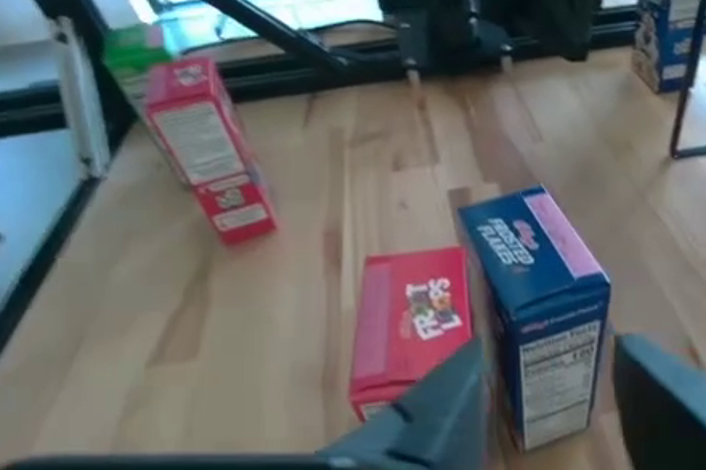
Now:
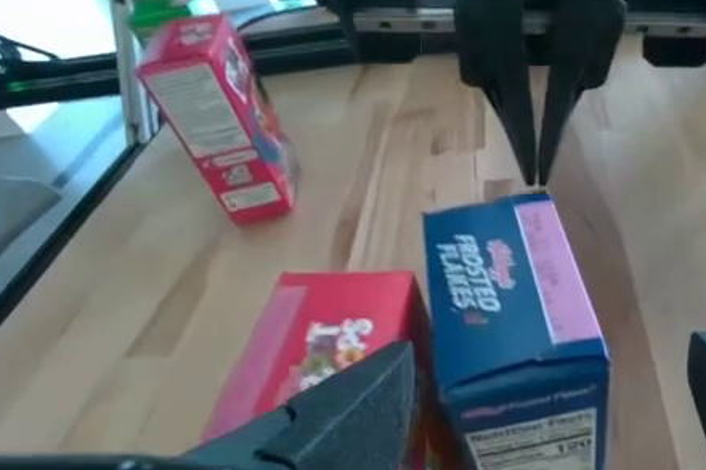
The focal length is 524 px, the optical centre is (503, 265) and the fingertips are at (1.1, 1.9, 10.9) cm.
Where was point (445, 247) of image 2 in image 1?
[483, 228]
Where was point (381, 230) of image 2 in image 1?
[364, 237]
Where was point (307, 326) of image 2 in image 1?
[404, 287]
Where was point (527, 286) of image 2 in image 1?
[548, 246]
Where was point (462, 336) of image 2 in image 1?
[514, 280]
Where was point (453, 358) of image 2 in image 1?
[512, 293]
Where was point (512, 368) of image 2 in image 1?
[552, 295]
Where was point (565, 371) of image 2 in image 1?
[584, 294]
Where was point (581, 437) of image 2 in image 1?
[588, 345]
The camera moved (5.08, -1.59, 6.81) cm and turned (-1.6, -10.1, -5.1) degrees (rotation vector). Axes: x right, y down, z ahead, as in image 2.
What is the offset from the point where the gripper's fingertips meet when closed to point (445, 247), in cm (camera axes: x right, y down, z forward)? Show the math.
Match in image 1: (483, 228)
Lens distortion: small
Corrected for the turn = (483, 228) rotated by (1.6, 10.1, 5.1) degrees = (580, 215)
Shift in x = 580 - 445 = 135 px
Pixels from centre = 580 - 503 = 77 px
Depth = (focal length × move right - pixels from centre × move ahead) / shift = (524 × 5.08 - 77 × 6.81) / 135 = (2661.92 - 524.37) / 135 = 2137.55 / 135 = 15.8 cm
Right of the camera = (x - centre x) × depth / focal length = (445 - 503) × 15.8 / 524 = -1.7 cm
Down from the camera = (y - centre y) × depth / focal length = (247 - 265) × 15.8 / 524 = -0.5 cm
From the fingertips = (right, down, depth) - fingertips = (-1.7, -0.5, 15.8) - (1.1, 1.9, 10.9) = (-2.8, -2.4, 4.9) cm
Between the fingers? no
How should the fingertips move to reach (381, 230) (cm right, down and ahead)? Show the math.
Match in image 1: (364, 237)
Lens distortion: small
Corrected for the turn = (364, 237) rotated by (1.6, 10.1, 5.1) degrees = (463, 215)
Shift in x = 463 - 381 = 82 px
Pixels from centre = 463 - 503 = -40 px
Depth = (focal length × move right - pixels from centre × move ahead) / shift = (524 × 5.08 - (-40) × 6.81) / 82 = (2661.92 - (-272.4)) / 82 = 2934.32 / 82 = 35.8 cm
Right of the camera = (x - centre x) × depth / focal length = (381 - 503) × 35.8 / 524 = -8.3 cm
Down from the camera = (y - centre y) × depth / focal length = (230 - 265) × 35.8 / 524 = -2.4 cm
From the fingertips = (right, down, depth) - fingertips = (-8.3, -2.4, 35.8) - (1.1, 1.9, 10.9) = (-9.4, -4.3, 24.9) cm
Between the fingers? no
